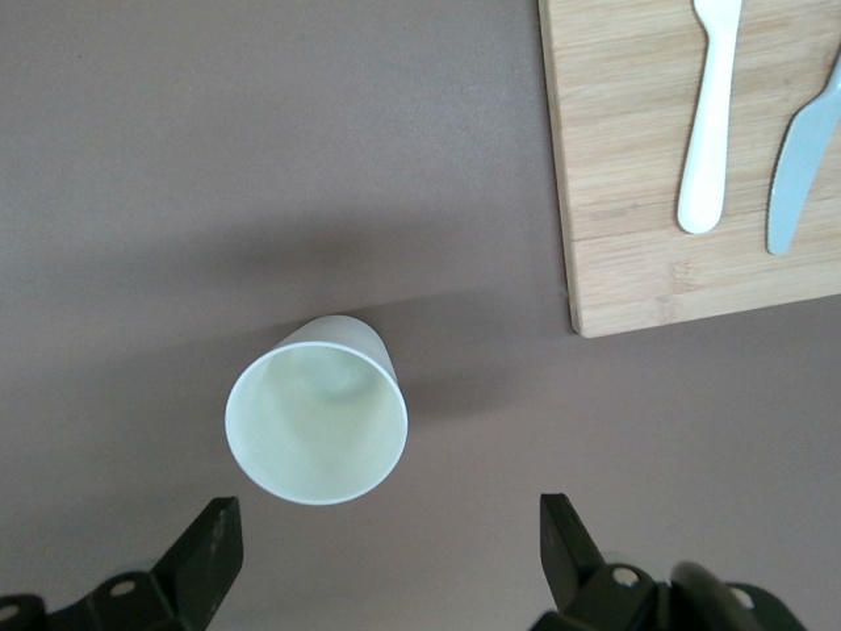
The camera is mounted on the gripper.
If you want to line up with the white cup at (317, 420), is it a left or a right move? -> left
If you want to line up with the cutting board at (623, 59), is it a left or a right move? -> right
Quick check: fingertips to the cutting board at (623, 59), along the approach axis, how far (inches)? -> 4
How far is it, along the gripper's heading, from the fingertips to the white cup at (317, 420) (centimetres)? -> 11
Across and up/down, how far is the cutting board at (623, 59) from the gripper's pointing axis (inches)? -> 4 right / 7 up
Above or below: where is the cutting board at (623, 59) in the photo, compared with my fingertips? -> above
